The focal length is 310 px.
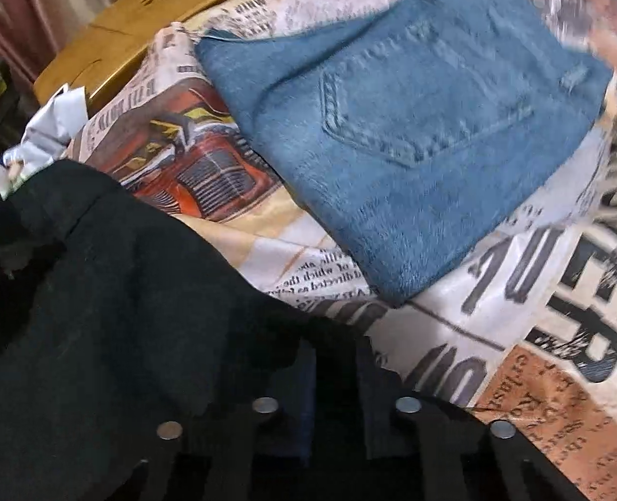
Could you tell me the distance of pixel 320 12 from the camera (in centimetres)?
22.1

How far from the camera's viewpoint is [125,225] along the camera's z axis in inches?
4.95

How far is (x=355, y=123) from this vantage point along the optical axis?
0.17m

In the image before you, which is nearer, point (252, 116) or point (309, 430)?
point (309, 430)

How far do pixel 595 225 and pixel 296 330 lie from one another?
6.11 inches

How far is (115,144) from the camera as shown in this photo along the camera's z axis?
0.626ft

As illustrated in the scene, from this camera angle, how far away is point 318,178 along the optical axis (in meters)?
0.16

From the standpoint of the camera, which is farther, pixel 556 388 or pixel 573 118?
pixel 573 118

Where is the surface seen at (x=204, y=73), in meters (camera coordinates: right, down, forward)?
(-0.074, -0.123, 0.180)

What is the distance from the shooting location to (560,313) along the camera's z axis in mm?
95

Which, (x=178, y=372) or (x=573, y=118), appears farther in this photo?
(x=573, y=118)

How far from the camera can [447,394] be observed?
0.10 m

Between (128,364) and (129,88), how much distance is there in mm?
210

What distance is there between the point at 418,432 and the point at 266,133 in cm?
17.4

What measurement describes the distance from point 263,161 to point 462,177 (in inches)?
4.48

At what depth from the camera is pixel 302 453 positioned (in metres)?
0.06

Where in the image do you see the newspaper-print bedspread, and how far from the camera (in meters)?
[590,300], 0.089 meters

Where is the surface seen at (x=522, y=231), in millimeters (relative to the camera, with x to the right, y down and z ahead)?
(102, -11, 122)
